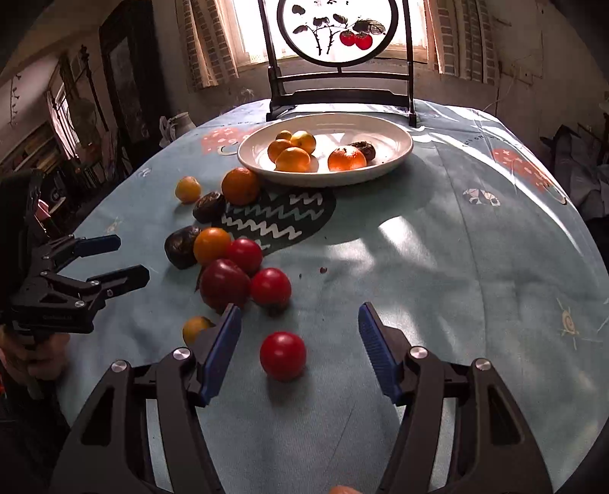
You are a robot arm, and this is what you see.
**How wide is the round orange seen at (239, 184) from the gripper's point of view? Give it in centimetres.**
Roughly 4.5 centimetres.

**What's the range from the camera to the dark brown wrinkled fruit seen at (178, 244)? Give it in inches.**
Roughly 8.3 inches.

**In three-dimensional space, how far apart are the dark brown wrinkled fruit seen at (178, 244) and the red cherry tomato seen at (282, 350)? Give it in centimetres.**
Roughly 15.4 centimetres.

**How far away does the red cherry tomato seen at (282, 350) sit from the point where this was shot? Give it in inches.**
Roughly 4.9 inches.

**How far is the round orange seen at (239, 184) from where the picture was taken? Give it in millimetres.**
Roughly 255 millimetres.

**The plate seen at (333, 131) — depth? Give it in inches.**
Roughly 15.4 inches.

